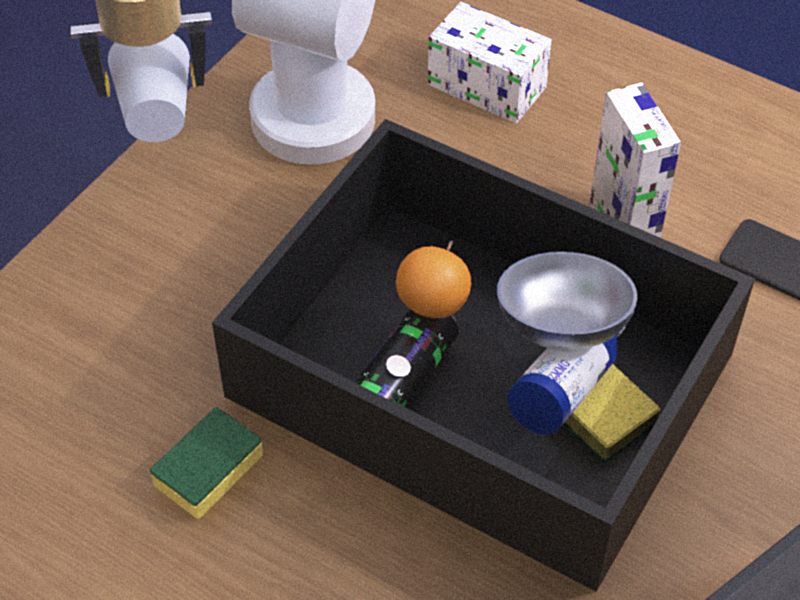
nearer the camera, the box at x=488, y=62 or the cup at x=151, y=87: the cup
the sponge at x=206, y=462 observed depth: 1.35 metres
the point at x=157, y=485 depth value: 1.36 metres
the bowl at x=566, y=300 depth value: 1.39 metres
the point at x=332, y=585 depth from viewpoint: 1.30 metres
